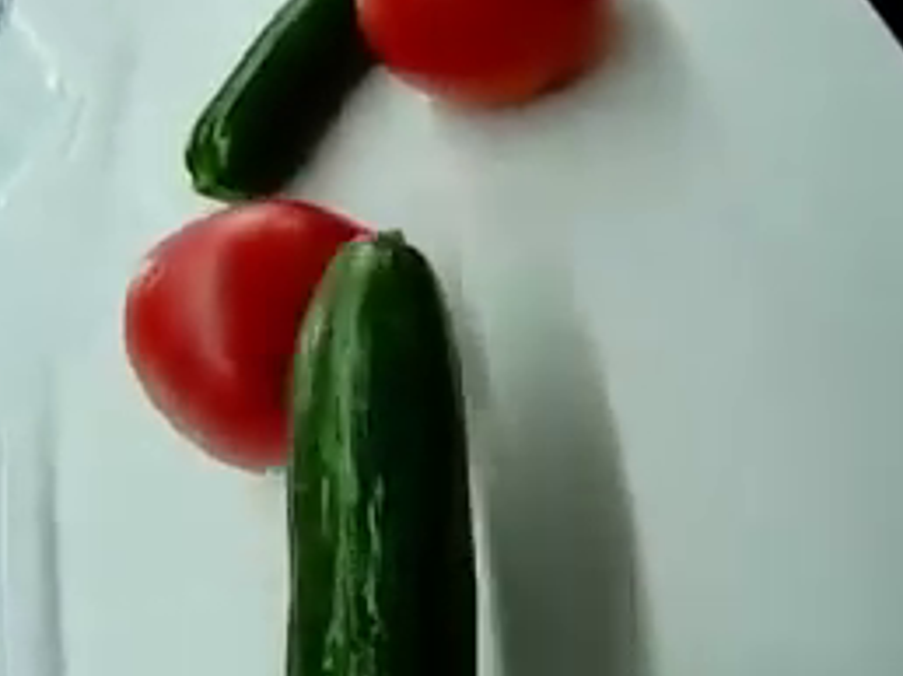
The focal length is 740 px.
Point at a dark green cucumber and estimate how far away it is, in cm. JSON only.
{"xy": [292, 82], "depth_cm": 22.9}
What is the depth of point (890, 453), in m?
0.145
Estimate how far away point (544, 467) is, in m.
0.179
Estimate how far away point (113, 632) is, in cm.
20.9
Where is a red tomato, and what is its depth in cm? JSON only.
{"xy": [222, 292], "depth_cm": 16.2}
